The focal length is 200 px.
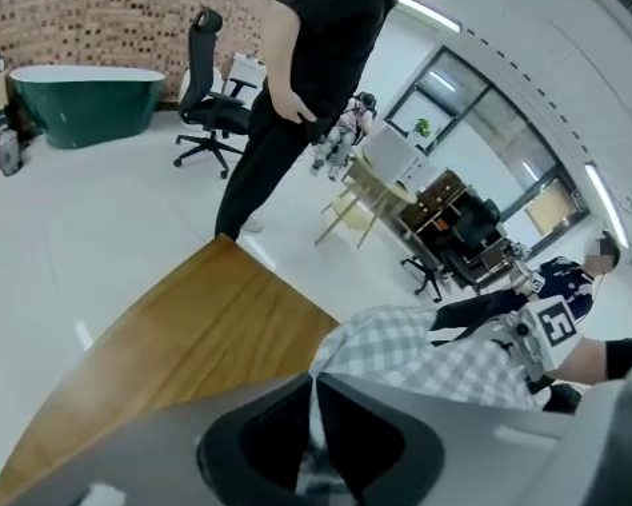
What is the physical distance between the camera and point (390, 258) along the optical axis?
2.49 meters

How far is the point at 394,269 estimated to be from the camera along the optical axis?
2.39 m

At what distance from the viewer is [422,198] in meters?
2.86

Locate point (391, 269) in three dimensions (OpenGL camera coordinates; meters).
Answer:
(0.912, -0.183, -2.359)

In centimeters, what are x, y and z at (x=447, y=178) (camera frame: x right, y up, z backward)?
(189.2, 112.1, -259.8)

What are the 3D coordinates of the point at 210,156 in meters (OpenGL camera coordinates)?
(-1.034, 0.969, -1.794)

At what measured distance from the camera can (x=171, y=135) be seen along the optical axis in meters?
1.70

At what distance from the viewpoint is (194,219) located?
1.30m

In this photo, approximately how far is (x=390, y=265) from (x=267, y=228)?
1.54 metres

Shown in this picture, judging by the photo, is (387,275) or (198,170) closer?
(198,170)

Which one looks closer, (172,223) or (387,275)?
(172,223)

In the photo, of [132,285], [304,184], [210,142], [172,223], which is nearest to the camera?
[132,285]

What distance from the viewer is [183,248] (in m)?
1.14

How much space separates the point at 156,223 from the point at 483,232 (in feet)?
11.57

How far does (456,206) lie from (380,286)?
1774 millimetres

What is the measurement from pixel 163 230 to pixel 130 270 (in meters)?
0.35

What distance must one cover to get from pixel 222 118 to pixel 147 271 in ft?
4.30

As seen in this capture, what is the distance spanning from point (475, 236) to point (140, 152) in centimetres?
387.5

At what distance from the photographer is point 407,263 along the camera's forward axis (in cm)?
269.5

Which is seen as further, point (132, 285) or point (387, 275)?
point (387, 275)

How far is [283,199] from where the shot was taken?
6.652 ft

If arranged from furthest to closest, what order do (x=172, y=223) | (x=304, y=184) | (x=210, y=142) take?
(x=304, y=184)
(x=210, y=142)
(x=172, y=223)

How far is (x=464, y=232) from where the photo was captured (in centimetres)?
237.7
